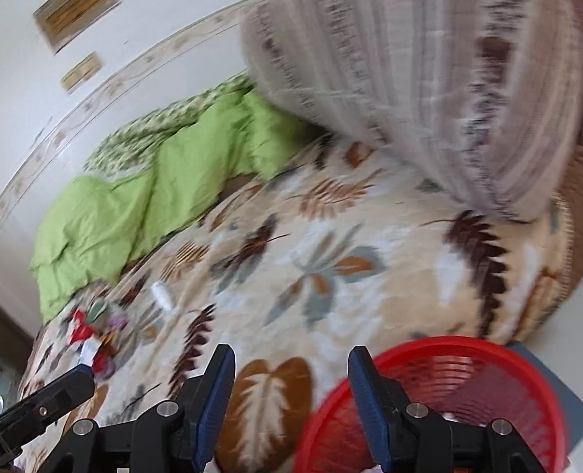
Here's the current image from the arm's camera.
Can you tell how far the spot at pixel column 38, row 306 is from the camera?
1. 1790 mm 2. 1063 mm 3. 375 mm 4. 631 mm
2.
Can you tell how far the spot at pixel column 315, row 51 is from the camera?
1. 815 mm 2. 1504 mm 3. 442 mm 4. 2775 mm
3.
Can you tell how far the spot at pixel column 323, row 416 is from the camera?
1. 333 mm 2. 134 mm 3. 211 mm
3.
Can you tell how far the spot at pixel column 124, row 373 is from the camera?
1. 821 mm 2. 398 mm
2.
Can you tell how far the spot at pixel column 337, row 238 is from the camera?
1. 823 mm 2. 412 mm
2.
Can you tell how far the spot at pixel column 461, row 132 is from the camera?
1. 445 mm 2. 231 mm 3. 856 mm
2.
